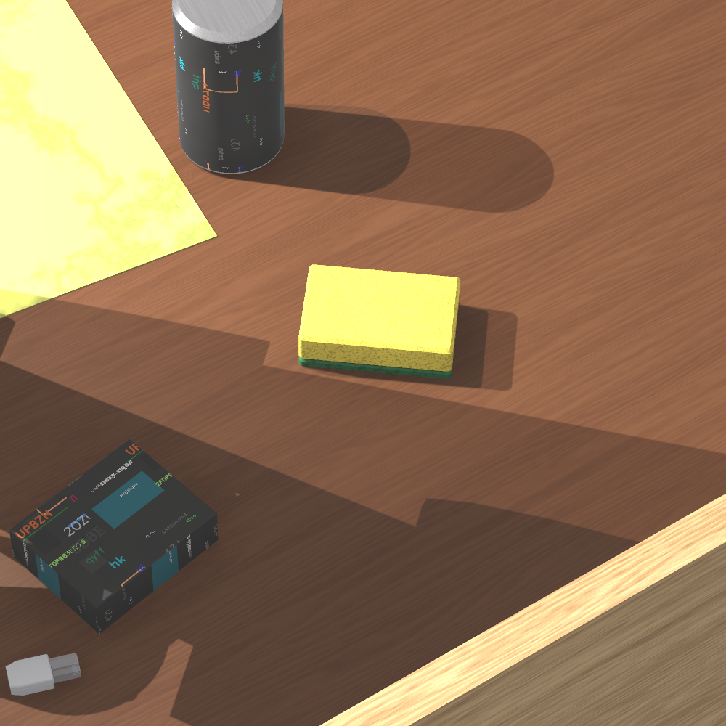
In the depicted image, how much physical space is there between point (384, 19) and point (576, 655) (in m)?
0.700

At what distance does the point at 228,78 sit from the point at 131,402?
20.4cm

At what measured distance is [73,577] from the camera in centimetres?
142.6

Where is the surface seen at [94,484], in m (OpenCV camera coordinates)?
(-0.149, 0.067, 1.465)

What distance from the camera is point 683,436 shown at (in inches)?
60.07

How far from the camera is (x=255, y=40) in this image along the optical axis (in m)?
1.558

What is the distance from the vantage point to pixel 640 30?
173.2cm

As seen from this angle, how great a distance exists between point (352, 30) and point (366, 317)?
0.265 m

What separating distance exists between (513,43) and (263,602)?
0.460 m

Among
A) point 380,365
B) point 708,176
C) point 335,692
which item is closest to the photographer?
point 335,692

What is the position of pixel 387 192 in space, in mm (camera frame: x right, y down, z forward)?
(15, -105, 1640)

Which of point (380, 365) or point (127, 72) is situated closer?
point (380, 365)

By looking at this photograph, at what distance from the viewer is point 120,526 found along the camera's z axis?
144.7cm

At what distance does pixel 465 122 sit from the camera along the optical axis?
1678mm

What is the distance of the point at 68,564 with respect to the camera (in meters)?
1.431

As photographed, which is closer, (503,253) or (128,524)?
(128,524)

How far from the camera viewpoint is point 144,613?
1.445 meters
